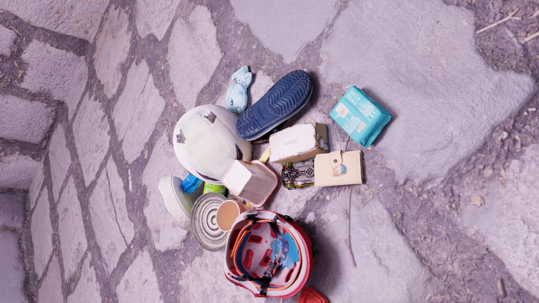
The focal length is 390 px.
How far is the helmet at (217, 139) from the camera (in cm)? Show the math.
Endpoints: (183, 114), (228, 169)
Real size ≈ 20.9 cm
Apparent size = √((228 − 183)² + (169 − 114)²) = 71 px
Distance = focal length × real size ÷ apparent size = 390 × 20.9 ÷ 71 = 114.8 cm
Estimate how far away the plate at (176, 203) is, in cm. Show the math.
Endpoints: (158, 183), (191, 228)
Real size ≈ 18.2 cm
Apparent size = √((191 − 158)² + (228 − 183)²) = 56 px
Distance = focal length × real size ÷ apparent size = 390 × 18.2 ÷ 56 = 126.8 cm
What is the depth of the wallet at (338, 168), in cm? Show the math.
Endpoints: (314, 168), (362, 168)
Real size ≈ 11.5 cm
Apparent size = 362 − 314 = 48 px
Distance = focal length × real size ÷ apparent size = 390 × 11.5 ÷ 48 = 93.4 cm
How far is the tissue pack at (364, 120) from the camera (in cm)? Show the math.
Endpoints: (339, 99), (379, 133)
Real size ≈ 12.1 cm
Apparent size = √((379 − 339)² + (133 − 99)²) = 52 px
Distance = focal length × real size ÷ apparent size = 390 × 12.1 ÷ 52 = 90.8 cm
